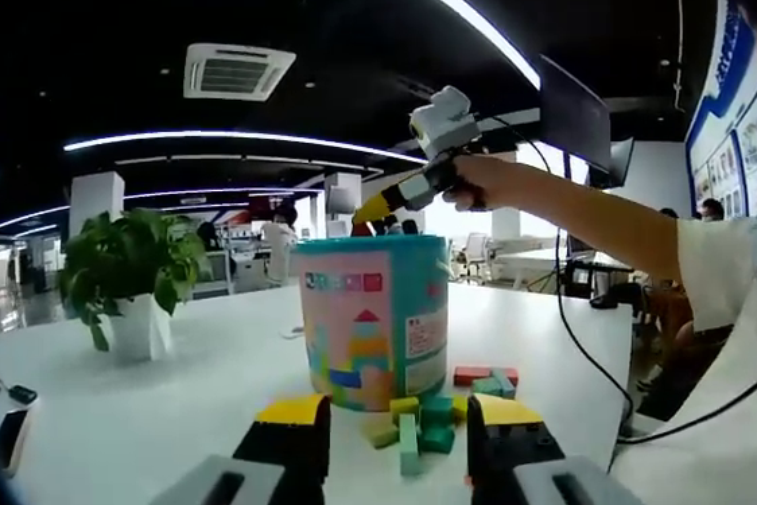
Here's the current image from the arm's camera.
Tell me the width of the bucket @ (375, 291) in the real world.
Around 17.1 centimetres across.
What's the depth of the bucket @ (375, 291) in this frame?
Around 29.1 centimetres.
